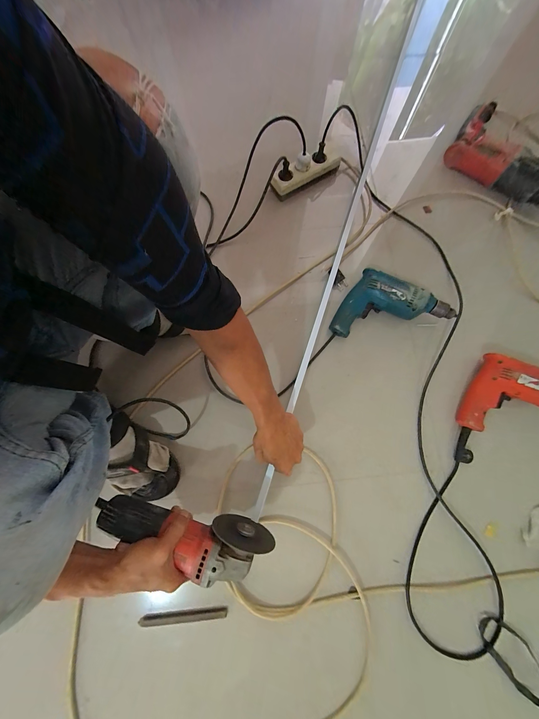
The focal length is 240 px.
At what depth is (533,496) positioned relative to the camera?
0.487 m

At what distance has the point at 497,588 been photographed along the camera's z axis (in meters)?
0.451

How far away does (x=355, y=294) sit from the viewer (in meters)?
0.548

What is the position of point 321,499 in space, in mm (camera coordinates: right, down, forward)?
(105, 283, 482)

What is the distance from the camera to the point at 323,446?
50.2 cm

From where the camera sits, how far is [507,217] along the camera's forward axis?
635 millimetres

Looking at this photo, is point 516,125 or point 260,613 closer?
point 260,613

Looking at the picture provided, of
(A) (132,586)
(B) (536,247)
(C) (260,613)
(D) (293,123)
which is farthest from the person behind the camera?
(B) (536,247)

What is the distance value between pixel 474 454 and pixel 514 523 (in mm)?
138

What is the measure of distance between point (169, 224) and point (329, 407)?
0.445 m

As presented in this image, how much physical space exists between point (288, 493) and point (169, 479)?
0.240 meters

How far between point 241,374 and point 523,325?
68.8 cm

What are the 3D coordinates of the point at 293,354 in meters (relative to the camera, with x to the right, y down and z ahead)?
(0.054, -0.010, 0.557)

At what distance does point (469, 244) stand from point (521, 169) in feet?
0.564

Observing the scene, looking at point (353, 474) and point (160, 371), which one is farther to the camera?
point (160, 371)

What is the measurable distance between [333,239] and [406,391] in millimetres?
399

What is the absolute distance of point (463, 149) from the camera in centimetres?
63.6

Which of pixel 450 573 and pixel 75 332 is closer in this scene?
pixel 75 332

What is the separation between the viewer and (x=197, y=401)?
525 millimetres

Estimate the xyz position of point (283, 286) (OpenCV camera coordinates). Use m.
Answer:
(0.033, -0.180, 0.597)

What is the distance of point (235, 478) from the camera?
24.41 inches

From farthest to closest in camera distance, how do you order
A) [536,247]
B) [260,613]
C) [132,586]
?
[536,247]
[260,613]
[132,586]

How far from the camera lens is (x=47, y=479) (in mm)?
177
